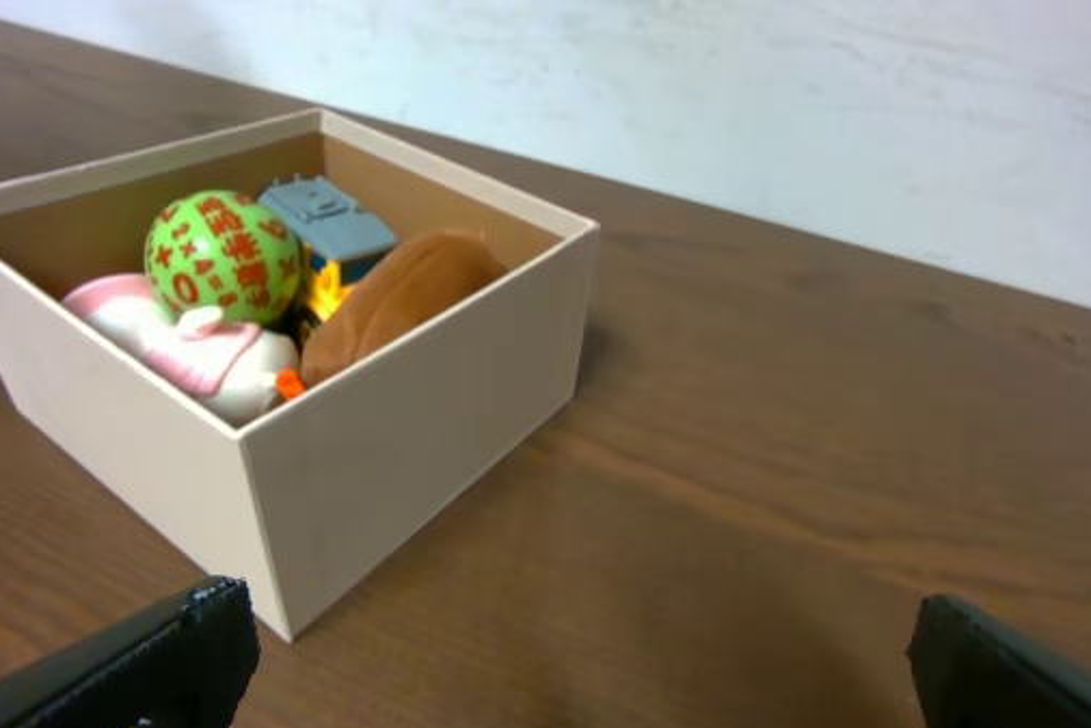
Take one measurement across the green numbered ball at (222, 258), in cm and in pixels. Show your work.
Real size ≈ 5.0 cm
Edges: (217, 304), (230, 192)
Apparent size = sqrt((230 - 217)^2 + (304 - 192)^2) = 113 px
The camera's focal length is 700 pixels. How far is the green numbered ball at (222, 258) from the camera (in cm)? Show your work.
Distance from the camera = focal length * real size / apparent size = 700 * 5.0 / 113 = 31.0 cm
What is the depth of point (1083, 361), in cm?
47.7
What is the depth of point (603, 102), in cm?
58.1
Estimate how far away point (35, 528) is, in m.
0.27
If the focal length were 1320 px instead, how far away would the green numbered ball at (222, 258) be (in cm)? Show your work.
Distance from the camera = focal length * real size / apparent size = 1320 * 5.0 / 113 = 58.4 cm
